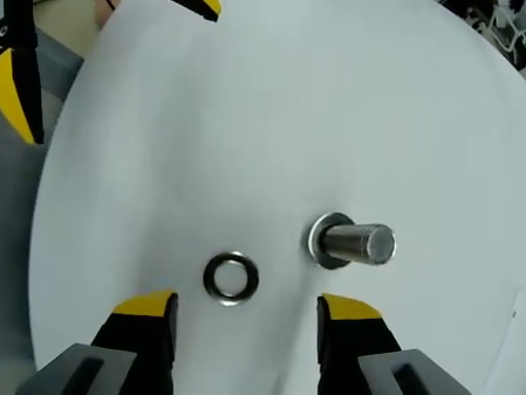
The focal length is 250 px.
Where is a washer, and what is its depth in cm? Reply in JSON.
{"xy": [230, 300], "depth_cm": 15.0}
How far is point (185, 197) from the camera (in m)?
0.163
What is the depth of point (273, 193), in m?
0.164
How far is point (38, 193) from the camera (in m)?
0.161
